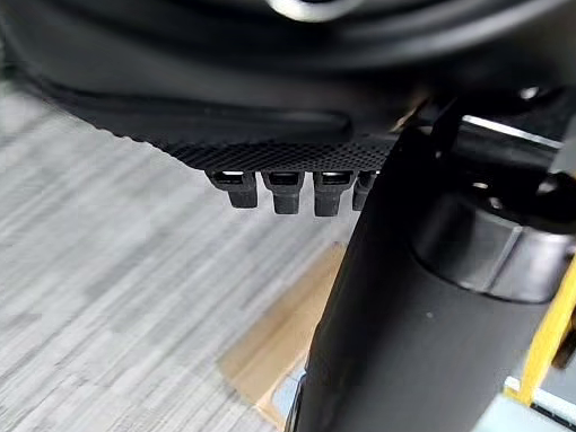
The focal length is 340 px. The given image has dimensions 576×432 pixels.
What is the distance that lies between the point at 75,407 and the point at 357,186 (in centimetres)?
80.3

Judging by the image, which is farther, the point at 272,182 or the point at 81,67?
the point at 272,182

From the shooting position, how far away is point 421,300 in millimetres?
60

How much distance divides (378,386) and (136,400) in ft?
2.89

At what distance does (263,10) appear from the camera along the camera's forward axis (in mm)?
44

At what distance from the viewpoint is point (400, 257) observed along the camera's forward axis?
61mm

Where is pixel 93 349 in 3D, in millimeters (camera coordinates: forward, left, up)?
(674, 375, -258)

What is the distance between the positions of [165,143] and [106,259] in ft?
2.12

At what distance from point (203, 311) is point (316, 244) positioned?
36.6cm

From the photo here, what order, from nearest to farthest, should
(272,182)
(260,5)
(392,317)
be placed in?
(260,5) < (392,317) < (272,182)

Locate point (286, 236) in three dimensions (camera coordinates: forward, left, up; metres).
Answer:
(0.905, 0.004, -0.054)

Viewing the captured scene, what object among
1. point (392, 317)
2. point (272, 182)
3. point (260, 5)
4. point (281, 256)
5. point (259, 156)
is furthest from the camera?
point (281, 256)

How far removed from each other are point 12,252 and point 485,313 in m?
0.67

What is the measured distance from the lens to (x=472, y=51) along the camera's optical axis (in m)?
0.04

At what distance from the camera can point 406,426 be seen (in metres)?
0.07

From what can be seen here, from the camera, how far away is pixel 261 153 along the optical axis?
95 millimetres

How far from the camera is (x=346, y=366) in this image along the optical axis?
7.4 centimetres

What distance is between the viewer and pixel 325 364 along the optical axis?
0.08m

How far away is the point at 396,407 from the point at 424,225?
4.3cm

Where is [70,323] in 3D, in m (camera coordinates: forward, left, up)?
(0.631, 0.388, -0.193)

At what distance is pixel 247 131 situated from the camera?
0.06 meters

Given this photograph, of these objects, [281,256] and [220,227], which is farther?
[281,256]
